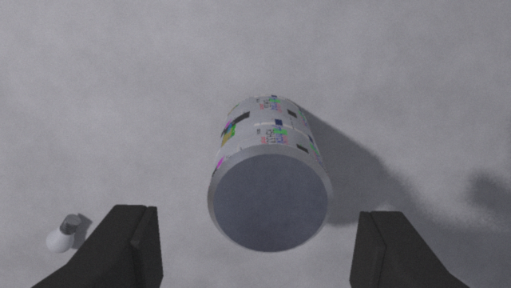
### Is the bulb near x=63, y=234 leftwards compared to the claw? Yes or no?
yes

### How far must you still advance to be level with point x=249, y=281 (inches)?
about 8.2 in

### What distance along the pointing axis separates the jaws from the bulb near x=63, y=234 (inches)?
about 7.4 in

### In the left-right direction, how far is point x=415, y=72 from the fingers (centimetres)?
12.5 cm to the right

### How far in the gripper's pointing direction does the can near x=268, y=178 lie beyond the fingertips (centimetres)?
about 9.9 cm

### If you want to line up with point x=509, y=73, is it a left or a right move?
right

